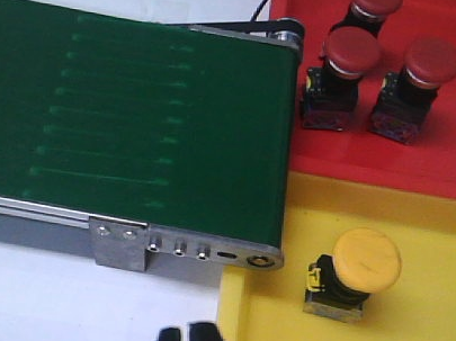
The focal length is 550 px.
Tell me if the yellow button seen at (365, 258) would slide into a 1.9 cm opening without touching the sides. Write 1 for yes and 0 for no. 0
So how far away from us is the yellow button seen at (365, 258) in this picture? about 12.1 in
